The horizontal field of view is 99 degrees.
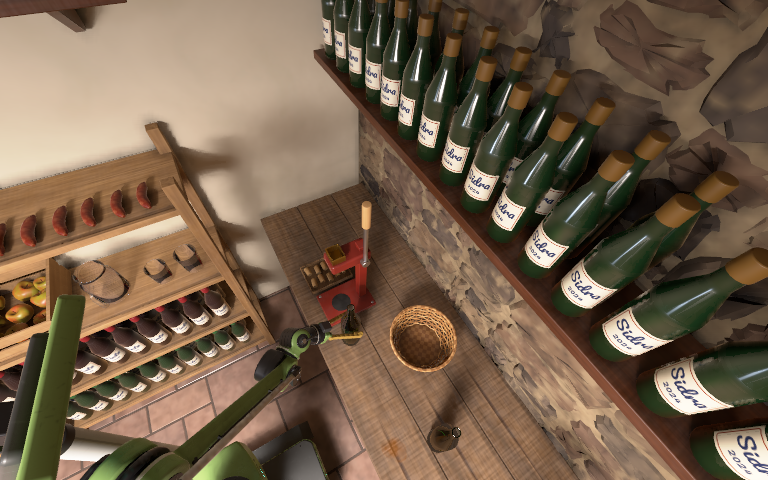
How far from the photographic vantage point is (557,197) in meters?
0.675

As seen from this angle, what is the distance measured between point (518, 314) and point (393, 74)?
0.825m

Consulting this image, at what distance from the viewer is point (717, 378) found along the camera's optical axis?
0.432 m

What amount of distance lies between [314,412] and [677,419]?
71.66 inches

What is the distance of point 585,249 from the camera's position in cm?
73.4

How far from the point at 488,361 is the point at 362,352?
1.704 ft

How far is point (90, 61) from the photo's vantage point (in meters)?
0.955

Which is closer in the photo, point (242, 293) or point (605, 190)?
point (605, 190)

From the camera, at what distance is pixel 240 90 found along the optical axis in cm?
122.8

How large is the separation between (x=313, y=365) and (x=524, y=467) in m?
1.342

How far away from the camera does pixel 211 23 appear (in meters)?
1.034

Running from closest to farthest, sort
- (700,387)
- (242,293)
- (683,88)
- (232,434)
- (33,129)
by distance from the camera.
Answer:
(700,387) → (683,88) → (232,434) → (33,129) → (242,293)

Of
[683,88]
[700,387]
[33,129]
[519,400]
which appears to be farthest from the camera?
[519,400]

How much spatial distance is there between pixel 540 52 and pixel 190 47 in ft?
3.413

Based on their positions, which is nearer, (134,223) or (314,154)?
(134,223)

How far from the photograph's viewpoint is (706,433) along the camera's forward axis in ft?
1.636

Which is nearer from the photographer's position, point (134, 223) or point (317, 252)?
point (134, 223)

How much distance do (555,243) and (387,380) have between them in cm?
93.4

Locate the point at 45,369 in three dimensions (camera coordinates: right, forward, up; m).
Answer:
(-0.440, 0.427, -0.168)

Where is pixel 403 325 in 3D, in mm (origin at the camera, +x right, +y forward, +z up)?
(83, 1391, -362)

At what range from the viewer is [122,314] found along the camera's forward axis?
1.291 metres

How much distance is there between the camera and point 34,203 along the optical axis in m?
1.034

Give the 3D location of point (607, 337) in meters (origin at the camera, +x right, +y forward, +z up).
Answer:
(0.382, 0.561, -0.167)
